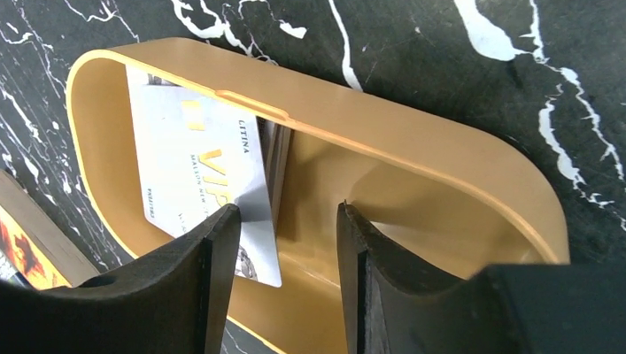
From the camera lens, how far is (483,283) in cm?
3.8

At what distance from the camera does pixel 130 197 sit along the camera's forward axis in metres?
0.189

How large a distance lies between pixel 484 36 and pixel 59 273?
0.358 metres

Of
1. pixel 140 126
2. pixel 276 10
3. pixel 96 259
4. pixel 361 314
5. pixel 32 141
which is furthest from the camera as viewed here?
pixel 96 259

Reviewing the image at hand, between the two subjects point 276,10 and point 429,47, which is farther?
point 276,10

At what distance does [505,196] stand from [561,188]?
0.149 ft

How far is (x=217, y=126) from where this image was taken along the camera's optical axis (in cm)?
13.7

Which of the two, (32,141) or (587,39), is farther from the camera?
(32,141)

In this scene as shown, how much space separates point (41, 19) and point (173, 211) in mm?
147

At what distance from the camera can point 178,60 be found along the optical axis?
12.9 centimetres

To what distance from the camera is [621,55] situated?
9.6 centimetres

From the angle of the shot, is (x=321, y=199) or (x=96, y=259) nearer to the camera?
(x=321, y=199)

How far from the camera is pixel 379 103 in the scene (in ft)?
0.392

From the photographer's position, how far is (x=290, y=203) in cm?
17.1

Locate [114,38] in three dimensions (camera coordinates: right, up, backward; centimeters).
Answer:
(-10.0, 7.0, -19.0)

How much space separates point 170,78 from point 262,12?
1.83 inches

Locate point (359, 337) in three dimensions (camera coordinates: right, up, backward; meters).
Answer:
(0.011, -0.039, -0.095)

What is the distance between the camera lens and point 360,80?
0.134 metres

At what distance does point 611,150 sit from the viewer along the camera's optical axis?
0.106 meters

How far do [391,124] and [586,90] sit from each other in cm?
5.3

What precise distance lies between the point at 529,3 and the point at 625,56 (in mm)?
27

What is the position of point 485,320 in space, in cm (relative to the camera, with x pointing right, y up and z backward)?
(1.7, -1.4, -3.8)

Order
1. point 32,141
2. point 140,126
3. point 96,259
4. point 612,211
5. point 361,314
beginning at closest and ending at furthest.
1. point 361,314
2. point 612,211
3. point 140,126
4. point 32,141
5. point 96,259
